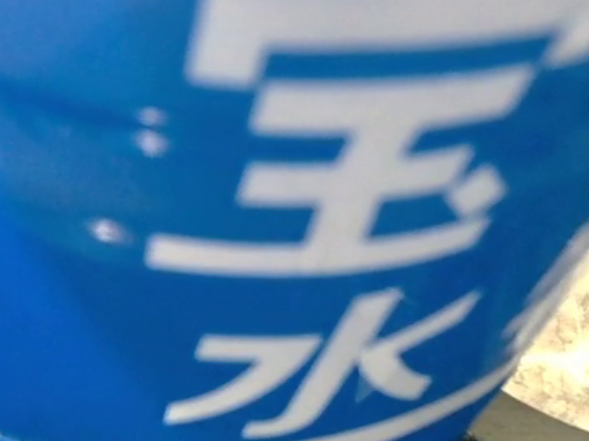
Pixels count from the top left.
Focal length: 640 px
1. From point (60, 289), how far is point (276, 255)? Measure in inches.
0.6 in
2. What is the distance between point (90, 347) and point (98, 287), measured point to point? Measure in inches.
0.2 in
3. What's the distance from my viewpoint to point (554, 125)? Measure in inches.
1.7 in
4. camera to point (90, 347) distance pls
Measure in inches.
1.8 in
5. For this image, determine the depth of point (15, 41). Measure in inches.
1.4 in
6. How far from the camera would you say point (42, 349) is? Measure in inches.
1.9 in
